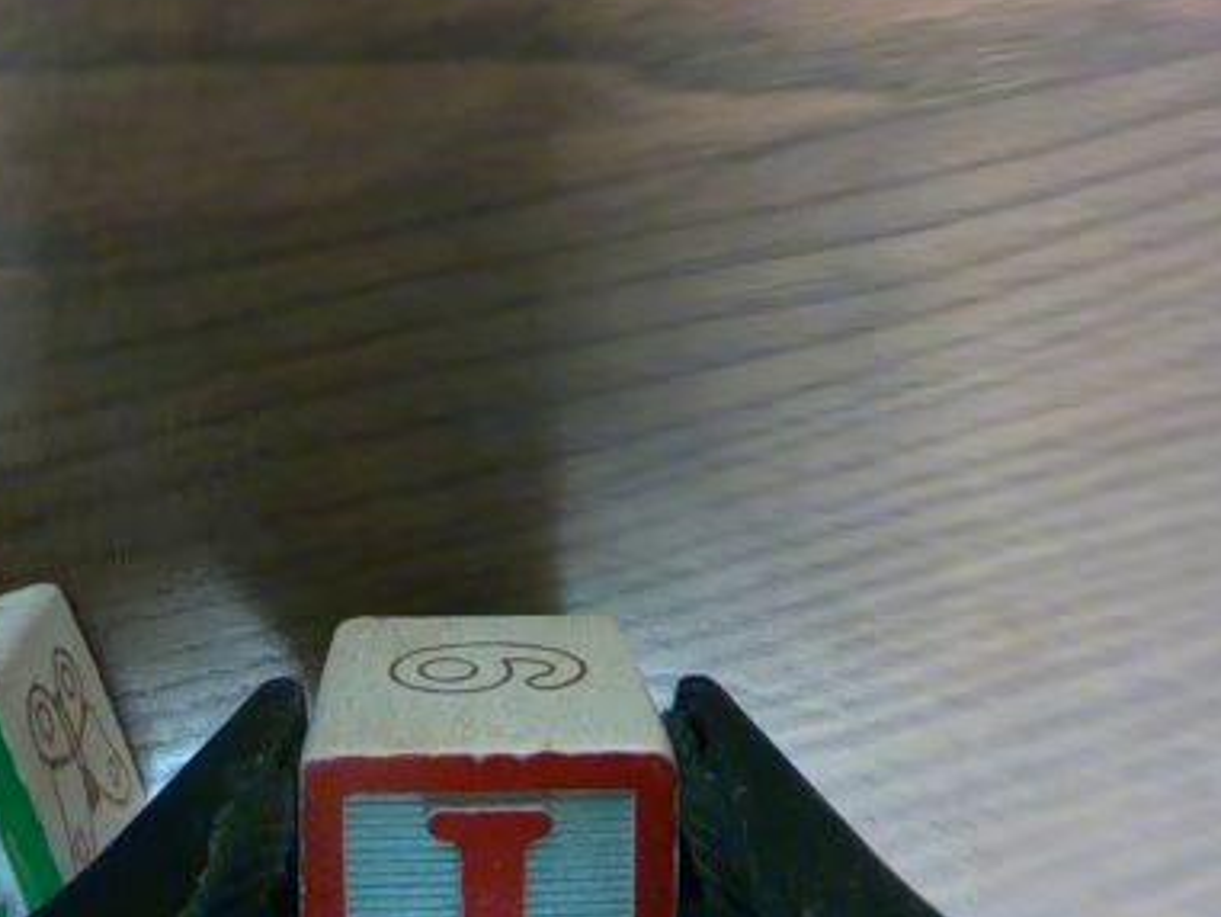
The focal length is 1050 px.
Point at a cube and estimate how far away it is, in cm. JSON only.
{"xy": [488, 771], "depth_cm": 7.6}
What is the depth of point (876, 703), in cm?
13.2
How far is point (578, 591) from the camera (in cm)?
12.4
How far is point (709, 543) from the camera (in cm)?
12.7
